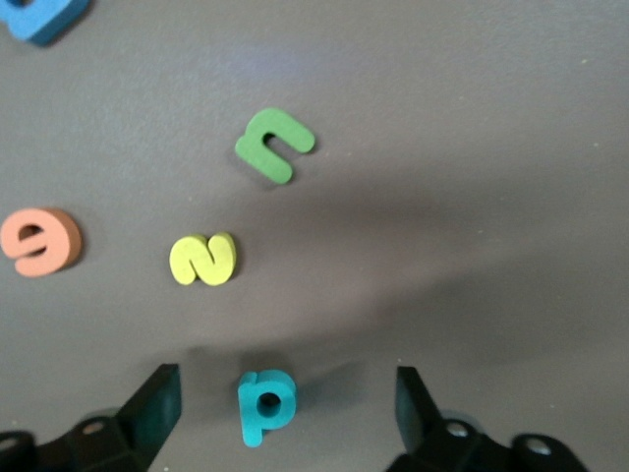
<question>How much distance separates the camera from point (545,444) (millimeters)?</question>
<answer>95mm.</answer>
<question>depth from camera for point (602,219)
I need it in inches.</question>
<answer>6in.</answer>
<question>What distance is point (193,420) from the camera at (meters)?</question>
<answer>0.17m.</answer>
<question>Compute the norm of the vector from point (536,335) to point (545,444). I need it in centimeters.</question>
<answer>9cm.</answer>
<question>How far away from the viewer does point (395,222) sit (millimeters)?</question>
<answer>158mm.</answer>
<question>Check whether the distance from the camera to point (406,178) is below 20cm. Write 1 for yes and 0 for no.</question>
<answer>1</answer>
